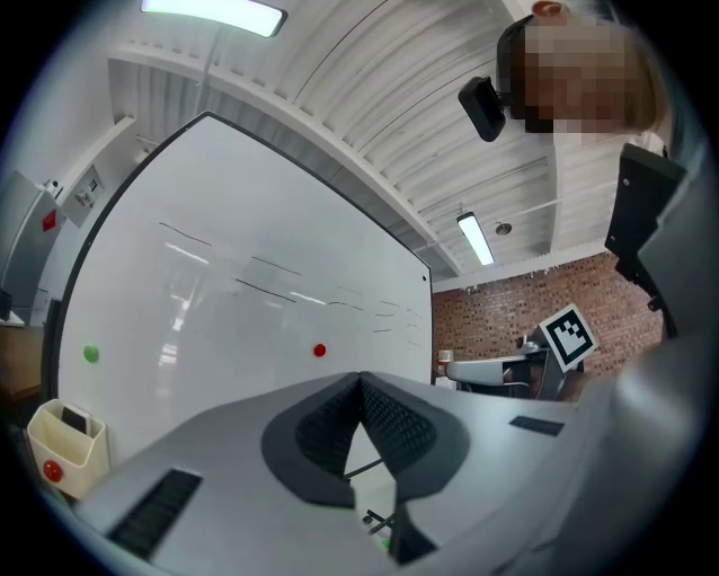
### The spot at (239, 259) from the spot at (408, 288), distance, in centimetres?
approx. 72.2 centimeters

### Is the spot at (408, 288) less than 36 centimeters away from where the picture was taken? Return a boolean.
false

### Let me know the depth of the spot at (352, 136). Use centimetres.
approx. 142.3 centimeters

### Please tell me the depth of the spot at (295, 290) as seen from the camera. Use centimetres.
approx. 42.6 centimeters

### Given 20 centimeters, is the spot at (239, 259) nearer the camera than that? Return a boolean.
false

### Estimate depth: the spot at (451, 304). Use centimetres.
approx. 343.0 centimeters

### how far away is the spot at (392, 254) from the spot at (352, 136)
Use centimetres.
approx. 156.5 centimeters

